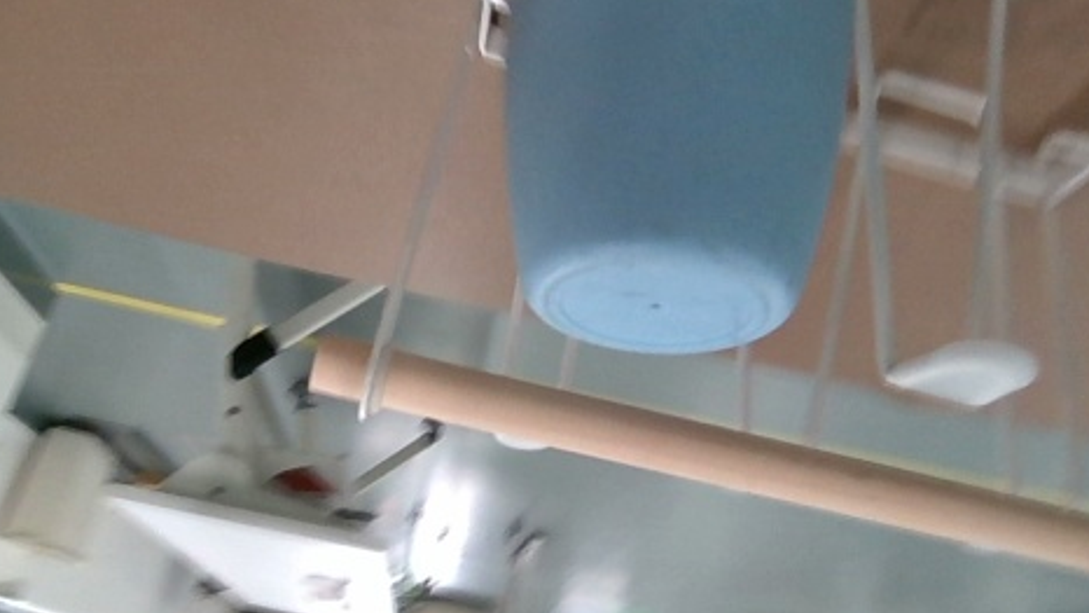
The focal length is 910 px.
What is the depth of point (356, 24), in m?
0.346
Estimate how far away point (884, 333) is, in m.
0.202
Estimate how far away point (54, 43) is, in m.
0.395
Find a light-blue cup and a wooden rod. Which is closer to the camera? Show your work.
Light-blue cup: pixel (669, 54), depth ≈ 15.9 cm
Wooden rod: pixel (751, 464), depth ≈ 21.3 cm
Depths: 15.9 < 21.3
Answer: light-blue cup
